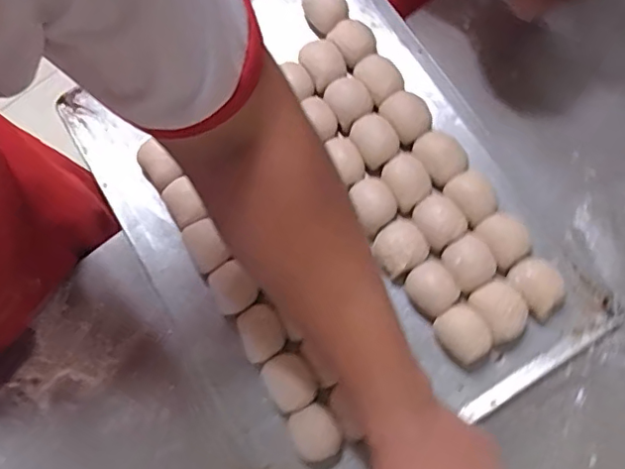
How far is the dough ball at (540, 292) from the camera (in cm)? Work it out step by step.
Endpoints: (520, 260), (555, 310)
Actual size ≈ 5.1 cm
Size in pixels = √((555 − 520)² + (310 − 260)²) = 61 px
Focal length ≈ 570 px
Distance = focal length × actual size / size in pixels = 570 × 5.1 / 61 = 47.7 cm
